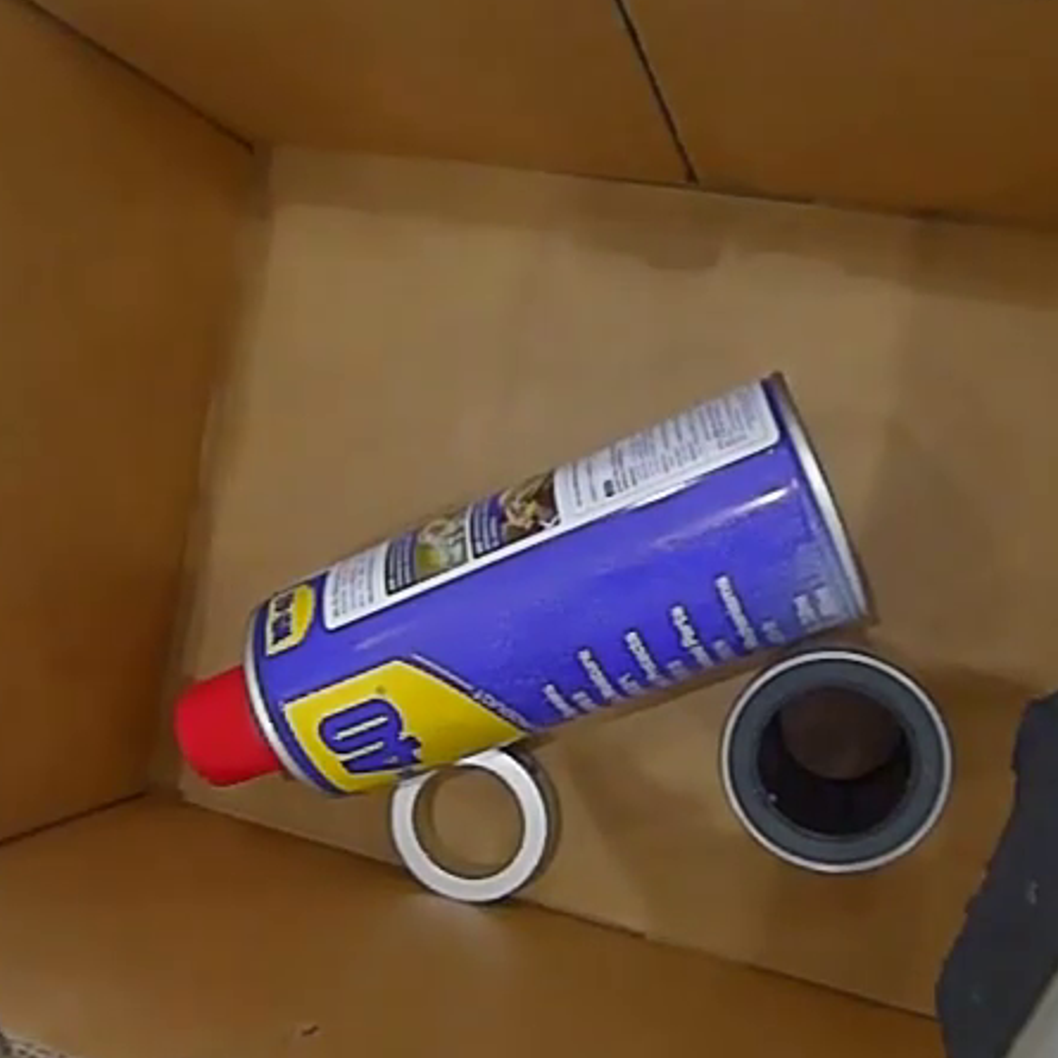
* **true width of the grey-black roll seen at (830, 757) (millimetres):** 52
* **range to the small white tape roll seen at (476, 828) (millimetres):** 356
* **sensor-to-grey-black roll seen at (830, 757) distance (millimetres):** 283
